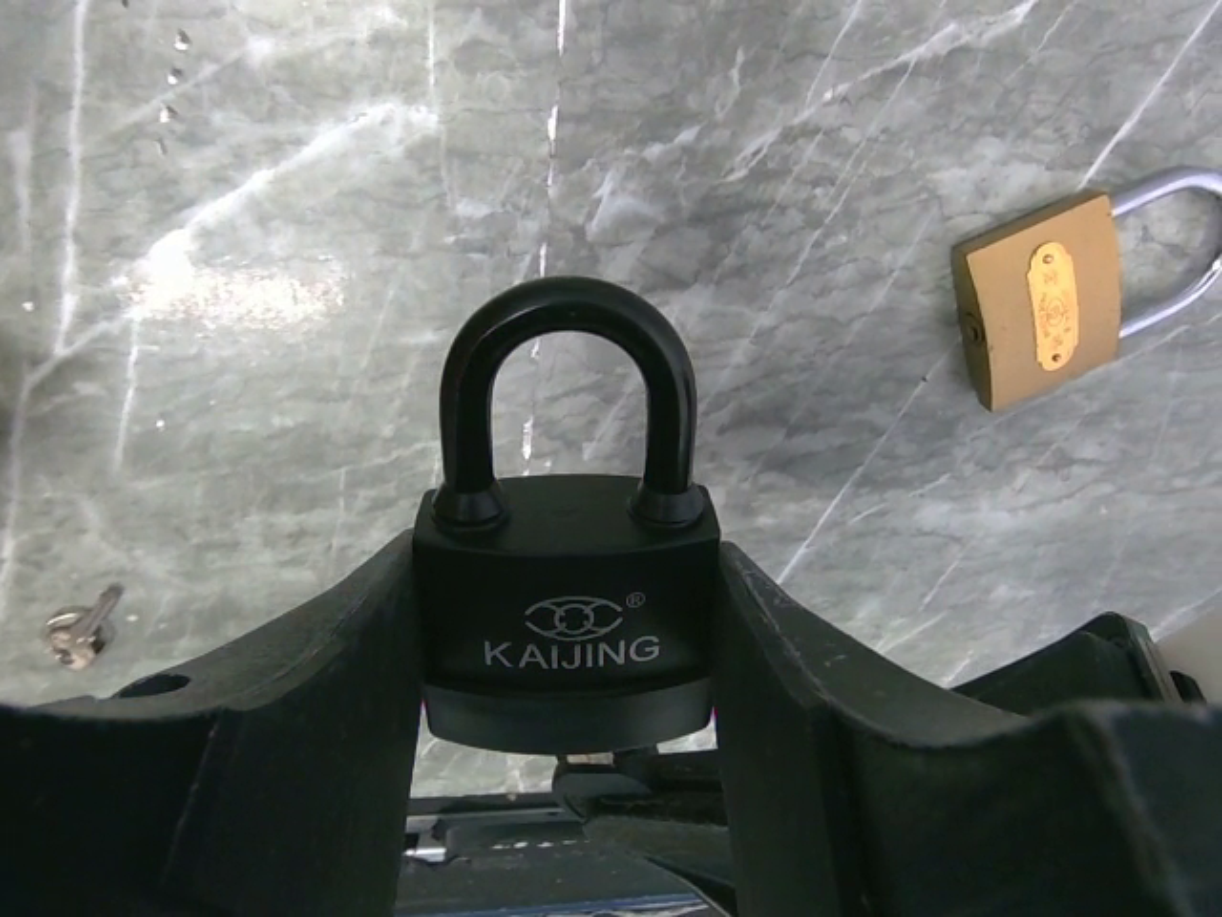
(1) Longest side of the black padlock located at (566,583) — how long? Answer in a sentence.
Solution: A ruler laid along the black padlock located at (566,583) would read about 3.3 inches.
(2) Is the brass padlock located at (1037,277) nearer the camera than the black padlock located at (566,583), or is it the reverse? Answer in a sentence.
Solution: The nearer to the camera, of the brass padlock located at (1037,277) and the black padlock located at (566,583), is the black padlock.
(3) width check, the black padlock located at (566,583) vs 1 inch: is it wider
Solution: yes
(4) I'd like to know the distance between the black padlock located at (566,583) and the brass padlock located at (1037,277). Answer in a sentence.
Solution: The distance separating the black padlock located at (566,583) and the brass padlock located at (1037,277) is roughly 8.6 inches.
